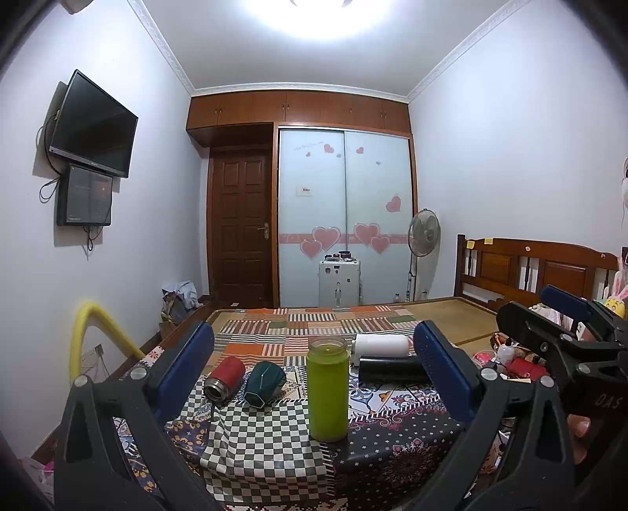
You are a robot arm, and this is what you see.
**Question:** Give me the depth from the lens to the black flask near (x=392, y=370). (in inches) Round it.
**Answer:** 18 inches

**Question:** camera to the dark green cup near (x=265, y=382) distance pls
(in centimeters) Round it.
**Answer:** 40 centimeters

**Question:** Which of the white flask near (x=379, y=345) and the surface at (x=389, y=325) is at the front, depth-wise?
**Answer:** The white flask near (x=379, y=345)

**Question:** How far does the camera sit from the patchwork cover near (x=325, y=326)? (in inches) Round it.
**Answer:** 51 inches

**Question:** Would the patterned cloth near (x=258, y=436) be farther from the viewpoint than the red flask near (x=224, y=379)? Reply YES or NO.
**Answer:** NO

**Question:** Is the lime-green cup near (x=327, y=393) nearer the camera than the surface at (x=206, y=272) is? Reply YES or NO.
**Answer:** YES

